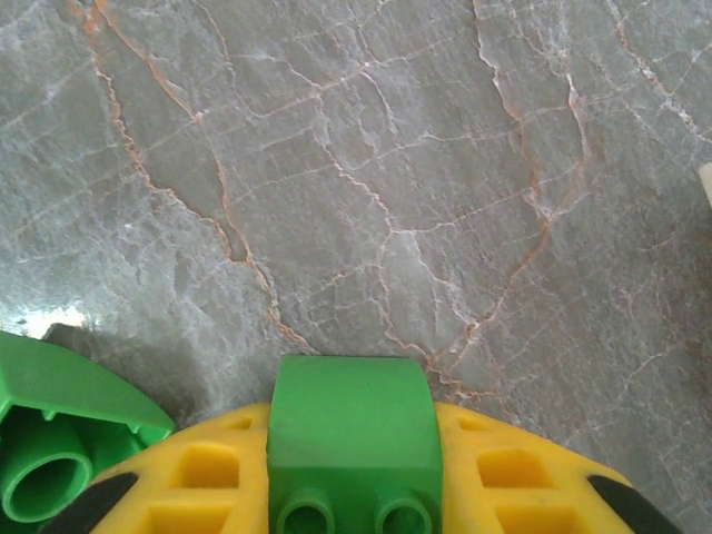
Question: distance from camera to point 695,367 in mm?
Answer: 117 mm

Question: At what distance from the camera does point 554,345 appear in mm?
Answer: 113 mm

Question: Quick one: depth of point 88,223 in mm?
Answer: 100 mm

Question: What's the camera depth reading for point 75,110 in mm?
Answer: 102 mm

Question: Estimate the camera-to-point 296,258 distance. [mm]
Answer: 106 mm

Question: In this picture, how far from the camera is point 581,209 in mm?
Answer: 117 mm

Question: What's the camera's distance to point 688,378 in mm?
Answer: 117 mm

